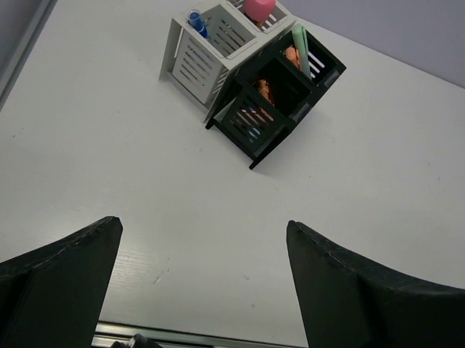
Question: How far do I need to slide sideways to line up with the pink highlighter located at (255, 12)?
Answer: right: 65 mm

